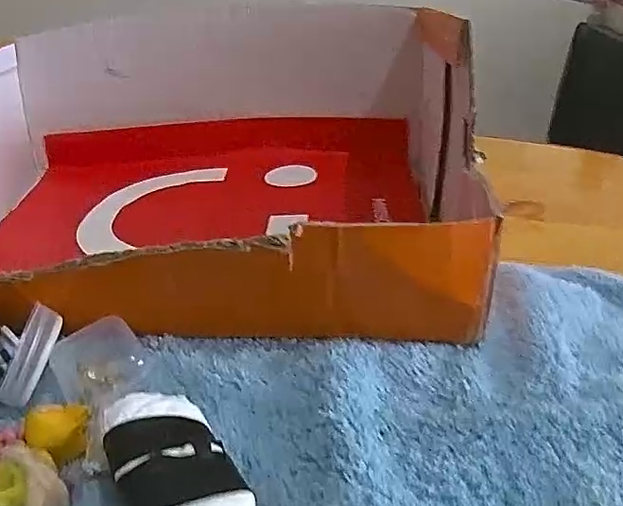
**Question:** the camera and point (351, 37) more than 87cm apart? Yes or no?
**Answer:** No.

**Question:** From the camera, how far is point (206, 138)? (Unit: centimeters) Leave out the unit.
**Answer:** 39.3

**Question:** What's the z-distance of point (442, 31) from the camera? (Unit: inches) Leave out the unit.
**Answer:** 11.0

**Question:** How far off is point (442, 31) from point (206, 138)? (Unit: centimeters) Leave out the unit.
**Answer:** 18.2

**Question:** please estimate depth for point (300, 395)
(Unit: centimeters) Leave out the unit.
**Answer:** 19.5

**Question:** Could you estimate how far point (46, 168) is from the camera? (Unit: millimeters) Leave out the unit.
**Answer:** 398

